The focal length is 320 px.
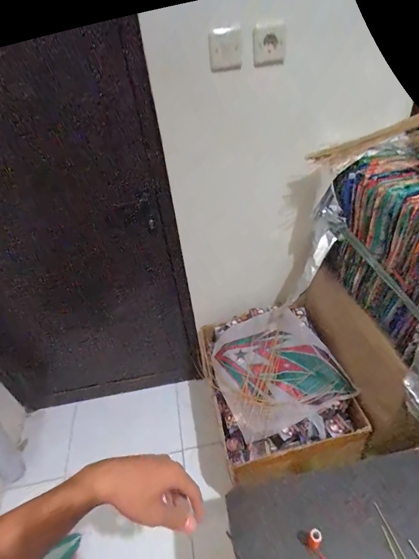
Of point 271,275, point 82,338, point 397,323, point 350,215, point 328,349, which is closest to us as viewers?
point 397,323

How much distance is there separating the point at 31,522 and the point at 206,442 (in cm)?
117.4

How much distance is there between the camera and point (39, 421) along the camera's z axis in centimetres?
162.1

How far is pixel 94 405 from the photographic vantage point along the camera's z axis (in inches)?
66.45

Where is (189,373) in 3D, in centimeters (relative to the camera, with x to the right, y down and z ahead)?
(-10.6, 49.8, 170.8)

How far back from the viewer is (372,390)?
3.441 ft

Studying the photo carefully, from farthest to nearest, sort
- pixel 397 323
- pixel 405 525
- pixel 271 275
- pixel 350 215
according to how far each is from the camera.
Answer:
1. pixel 271 275
2. pixel 350 215
3. pixel 397 323
4. pixel 405 525

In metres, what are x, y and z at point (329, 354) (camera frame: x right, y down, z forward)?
(0.417, 0.263, 1.127)

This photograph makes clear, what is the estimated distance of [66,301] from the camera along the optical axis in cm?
135.4

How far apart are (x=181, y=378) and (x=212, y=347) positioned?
0.521 meters

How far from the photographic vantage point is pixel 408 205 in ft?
2.236

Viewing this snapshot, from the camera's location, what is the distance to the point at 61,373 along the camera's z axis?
1.598m

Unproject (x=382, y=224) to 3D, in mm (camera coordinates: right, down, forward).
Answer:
(410, -129, 765)

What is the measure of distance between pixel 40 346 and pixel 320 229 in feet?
4.337

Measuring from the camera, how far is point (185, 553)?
117.6 centimetres

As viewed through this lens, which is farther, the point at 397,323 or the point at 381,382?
the point at 381,382

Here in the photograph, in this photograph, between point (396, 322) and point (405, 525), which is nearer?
point (405, 525)

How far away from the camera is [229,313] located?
4.750 ft

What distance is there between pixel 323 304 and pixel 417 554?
0.754m

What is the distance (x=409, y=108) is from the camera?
0.966 metres

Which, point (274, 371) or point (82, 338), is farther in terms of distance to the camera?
point (82, 338)

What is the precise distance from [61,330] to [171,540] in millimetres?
952

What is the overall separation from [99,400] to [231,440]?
0.937 metres
